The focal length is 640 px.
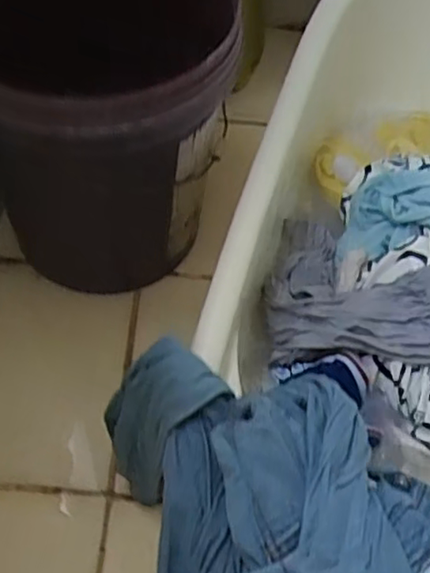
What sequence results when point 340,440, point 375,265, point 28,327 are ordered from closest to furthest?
point 340,440, point 375,265, point 28,327

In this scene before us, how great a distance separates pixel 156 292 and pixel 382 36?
1.578 feet

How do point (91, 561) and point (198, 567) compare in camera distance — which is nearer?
point (198, 567)

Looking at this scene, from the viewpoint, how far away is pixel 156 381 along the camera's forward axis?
21.18 inches

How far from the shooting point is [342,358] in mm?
686

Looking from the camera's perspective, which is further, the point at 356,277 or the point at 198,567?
the point at 356,277

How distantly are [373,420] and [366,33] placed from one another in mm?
546

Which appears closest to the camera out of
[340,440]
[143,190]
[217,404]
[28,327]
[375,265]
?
[340,440]

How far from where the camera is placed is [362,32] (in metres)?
0.900

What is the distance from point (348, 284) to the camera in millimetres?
755

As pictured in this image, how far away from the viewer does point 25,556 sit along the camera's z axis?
679 mm

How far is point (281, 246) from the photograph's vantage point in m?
0.793

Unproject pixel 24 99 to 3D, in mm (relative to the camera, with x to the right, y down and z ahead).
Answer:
(-166, -164, 549)

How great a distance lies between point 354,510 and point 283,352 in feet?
0.946

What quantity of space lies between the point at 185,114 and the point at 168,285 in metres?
0.329

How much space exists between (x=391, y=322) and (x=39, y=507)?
43.6 centimetres

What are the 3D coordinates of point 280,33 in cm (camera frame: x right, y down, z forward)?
(12.2, -47.4, 119.0)

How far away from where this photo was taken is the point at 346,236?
79.1cm

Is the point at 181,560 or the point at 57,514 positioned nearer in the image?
the point at 181,560

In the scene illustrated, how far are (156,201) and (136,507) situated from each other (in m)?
0.345

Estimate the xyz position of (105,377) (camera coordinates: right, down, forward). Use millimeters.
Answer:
(-152, 126, 878)

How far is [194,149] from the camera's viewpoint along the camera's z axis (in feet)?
2.249

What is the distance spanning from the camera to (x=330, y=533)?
41.4 centimetres
